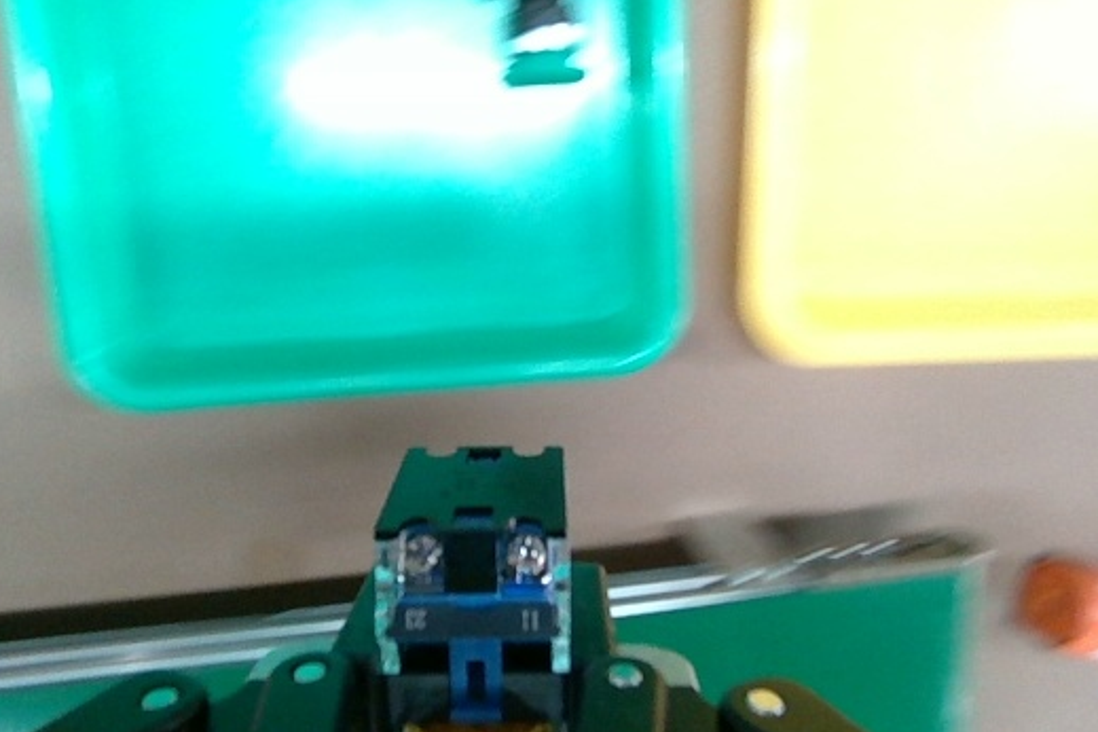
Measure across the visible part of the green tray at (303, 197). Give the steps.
Physical size ≈ 25.2 cm
Edges: (20, 107), (680, 102)
Size in the image = √((680 − 20)² + (107 − 102)²) = 660 px
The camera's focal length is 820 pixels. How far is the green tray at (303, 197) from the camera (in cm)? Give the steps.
Depth = focal length × physical size ÷ size in the image = 820 × 25.2 ÷ 660 = 31.3 cm
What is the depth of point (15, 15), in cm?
29.3
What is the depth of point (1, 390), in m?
0.343
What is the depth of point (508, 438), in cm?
37.7
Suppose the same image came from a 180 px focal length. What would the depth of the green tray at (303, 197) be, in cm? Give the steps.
Depth = focal length × physical size ÷ size in the image = 180 × 25.2 ÷ 660 = 6.9 cm
